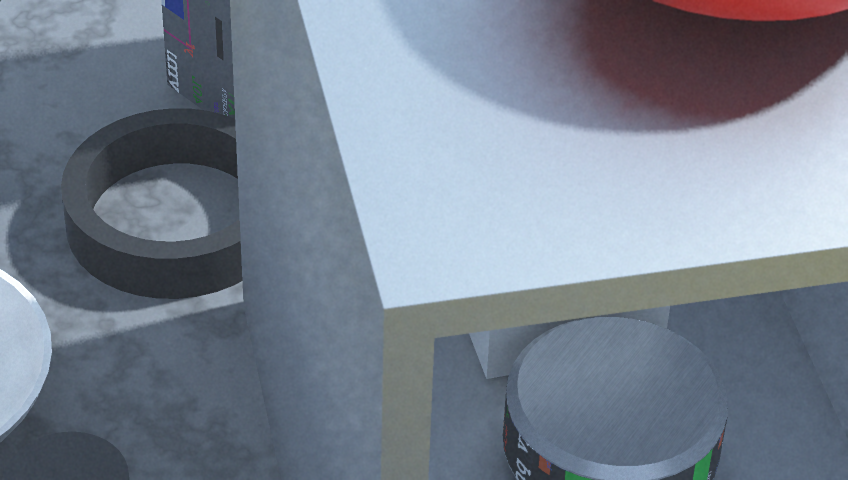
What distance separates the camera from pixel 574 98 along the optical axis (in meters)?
0.598

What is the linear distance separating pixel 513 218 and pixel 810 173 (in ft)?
0.266

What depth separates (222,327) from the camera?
92.6cm

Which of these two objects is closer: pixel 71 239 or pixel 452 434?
pixel 452 434

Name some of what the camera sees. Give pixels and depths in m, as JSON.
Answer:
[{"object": "can", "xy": [613, 405], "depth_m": 0.836}]

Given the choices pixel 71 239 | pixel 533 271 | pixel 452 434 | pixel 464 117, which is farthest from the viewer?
pixel 71 239

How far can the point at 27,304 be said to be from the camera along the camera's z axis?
89.3 centimetres

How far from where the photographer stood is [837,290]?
0.863 meters

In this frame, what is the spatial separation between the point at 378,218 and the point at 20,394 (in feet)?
1.167

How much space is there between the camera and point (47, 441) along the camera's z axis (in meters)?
0.838

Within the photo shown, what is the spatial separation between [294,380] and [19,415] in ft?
0.451

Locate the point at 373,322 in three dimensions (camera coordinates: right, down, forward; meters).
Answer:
(-0.013, 0.021, 0.559)

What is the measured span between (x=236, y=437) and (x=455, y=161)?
0.331 meters

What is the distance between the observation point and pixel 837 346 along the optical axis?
872 millimetres

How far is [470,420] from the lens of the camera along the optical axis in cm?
87.5

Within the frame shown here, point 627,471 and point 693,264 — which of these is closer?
point 693,264

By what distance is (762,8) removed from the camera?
1.932ft

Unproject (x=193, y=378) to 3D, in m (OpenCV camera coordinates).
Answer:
(-0.095, 0.057, 0.905)
